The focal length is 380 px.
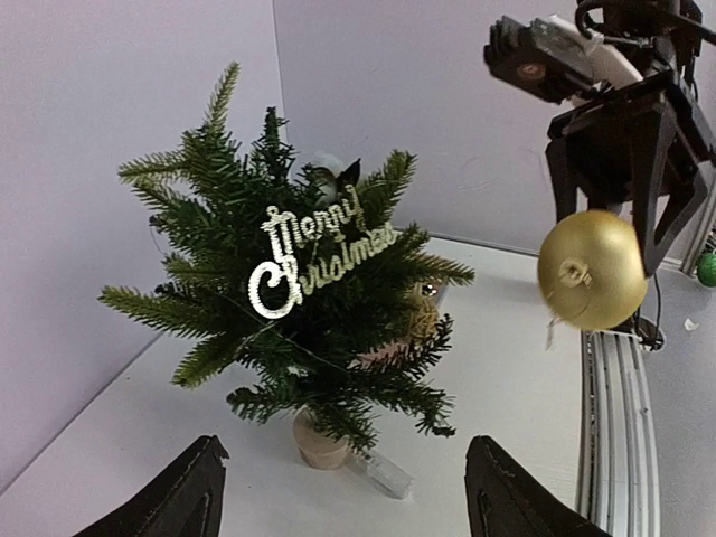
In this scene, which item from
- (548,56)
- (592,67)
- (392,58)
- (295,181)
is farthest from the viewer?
(392,58)

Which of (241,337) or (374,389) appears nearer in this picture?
(241,337)

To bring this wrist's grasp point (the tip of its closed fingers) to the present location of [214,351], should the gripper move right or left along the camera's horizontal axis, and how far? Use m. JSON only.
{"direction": "left", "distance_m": 0.091}

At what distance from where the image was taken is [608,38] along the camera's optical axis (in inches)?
5.74

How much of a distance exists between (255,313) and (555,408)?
0.46m

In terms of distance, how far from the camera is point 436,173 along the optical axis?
2.771 ft

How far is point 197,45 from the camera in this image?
1.948ft

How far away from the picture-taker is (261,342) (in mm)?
224

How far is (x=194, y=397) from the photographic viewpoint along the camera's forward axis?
0.52 metres

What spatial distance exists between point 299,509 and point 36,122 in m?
0.60

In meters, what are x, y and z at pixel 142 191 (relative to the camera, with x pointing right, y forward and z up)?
(-0.131, 0.216, 0.045)

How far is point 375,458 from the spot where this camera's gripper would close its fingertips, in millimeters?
366

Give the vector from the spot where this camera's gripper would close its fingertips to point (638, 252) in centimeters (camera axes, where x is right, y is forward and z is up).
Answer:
(13.0, 4.4, 5.7)

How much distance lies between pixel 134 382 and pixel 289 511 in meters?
0.34

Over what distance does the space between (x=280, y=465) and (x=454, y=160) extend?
69.5 centimetres

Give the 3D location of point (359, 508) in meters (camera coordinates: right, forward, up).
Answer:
(0.013, 0.377, -0.283)

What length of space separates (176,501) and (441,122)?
82.8cm

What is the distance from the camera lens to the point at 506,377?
0.52 metres

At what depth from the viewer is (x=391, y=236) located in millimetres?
269

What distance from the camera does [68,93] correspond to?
0.40 metres

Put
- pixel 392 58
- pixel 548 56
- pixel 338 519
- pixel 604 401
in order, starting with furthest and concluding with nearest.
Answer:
pixel 392 58 → pixel 604 401 → pixel 338 519 → pixel 548 56

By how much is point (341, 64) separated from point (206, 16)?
1.049 feet

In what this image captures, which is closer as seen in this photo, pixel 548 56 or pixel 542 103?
pixel 548 56

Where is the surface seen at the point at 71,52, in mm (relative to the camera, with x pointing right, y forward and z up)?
(-389, 381, 296)

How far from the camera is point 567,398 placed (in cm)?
47.3

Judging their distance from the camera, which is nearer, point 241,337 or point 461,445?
point 241,337

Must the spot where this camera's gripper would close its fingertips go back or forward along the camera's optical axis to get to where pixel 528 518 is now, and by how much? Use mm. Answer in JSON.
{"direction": "back", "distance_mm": 37}
